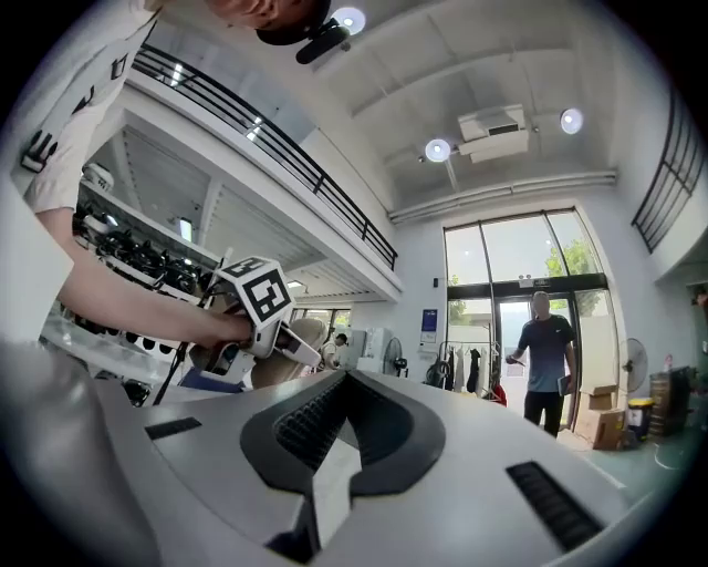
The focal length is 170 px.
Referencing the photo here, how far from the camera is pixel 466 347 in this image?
2.594m

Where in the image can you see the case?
(295, 339)

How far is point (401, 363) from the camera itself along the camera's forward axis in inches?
98.80

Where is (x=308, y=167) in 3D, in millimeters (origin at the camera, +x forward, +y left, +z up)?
(2290, 631, 1952)

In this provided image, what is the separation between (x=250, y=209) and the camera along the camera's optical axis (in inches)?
86.73

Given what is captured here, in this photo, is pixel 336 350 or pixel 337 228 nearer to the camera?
pixel 337 228

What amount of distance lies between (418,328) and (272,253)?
3489 millimetres

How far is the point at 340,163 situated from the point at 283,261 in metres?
2.543

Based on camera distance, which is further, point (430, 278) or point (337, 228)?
point (430, 278)

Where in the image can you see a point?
[345,388]

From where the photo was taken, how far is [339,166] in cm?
313.5

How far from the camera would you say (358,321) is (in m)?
4.350

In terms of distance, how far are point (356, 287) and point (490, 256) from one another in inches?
131.02

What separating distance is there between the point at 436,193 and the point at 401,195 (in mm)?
1104

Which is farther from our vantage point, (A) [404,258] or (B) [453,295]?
(A) [404,258]

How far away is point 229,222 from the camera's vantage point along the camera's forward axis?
252.3 centimetres

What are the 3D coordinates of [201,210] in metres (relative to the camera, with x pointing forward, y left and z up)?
(2.222, 2.558, 1.390)

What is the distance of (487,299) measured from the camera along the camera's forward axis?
2.852 metres

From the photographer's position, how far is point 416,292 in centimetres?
368.8
